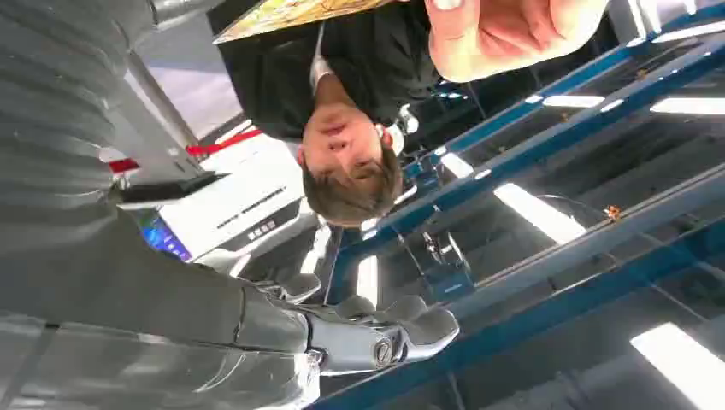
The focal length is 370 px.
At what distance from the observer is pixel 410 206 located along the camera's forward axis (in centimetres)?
411.6

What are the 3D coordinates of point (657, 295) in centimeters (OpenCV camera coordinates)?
(159.6, 47.5, 198.7)

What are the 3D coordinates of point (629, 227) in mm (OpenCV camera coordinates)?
(1617, 120, 2222)

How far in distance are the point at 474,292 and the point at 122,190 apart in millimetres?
1970

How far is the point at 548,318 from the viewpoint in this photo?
2064mm

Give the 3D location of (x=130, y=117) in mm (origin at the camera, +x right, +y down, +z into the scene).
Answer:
(-784, -305, 1237)

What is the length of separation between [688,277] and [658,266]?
0.599 ft

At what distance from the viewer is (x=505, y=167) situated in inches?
152.43

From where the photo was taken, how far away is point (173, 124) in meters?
1.797

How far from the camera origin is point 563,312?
204.5 centimetres

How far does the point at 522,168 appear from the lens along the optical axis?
12.796ft

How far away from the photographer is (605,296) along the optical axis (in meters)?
2.006

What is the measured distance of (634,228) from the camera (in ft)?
7.291

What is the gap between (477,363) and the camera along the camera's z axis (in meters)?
2.204
